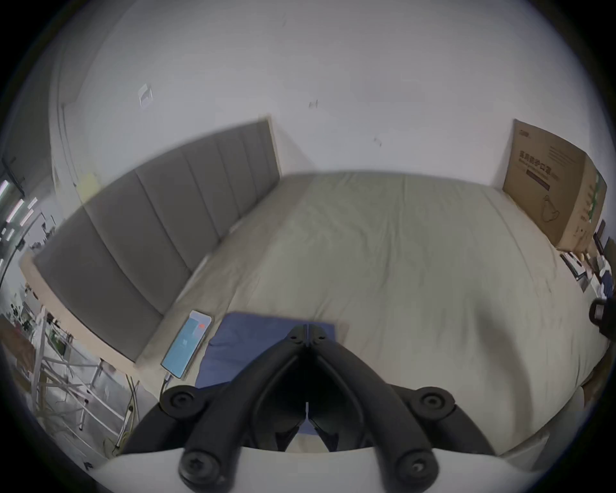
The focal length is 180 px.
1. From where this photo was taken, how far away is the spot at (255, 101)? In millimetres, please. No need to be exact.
Estimated at 814 millimeters.
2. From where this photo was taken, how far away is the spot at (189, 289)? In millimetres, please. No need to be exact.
Estimated at 440 millimeters.
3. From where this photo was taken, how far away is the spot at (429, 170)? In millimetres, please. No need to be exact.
Estimated at 840 millimeters.
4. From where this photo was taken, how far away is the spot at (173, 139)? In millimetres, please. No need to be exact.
Estimated at 1044 millimeters.
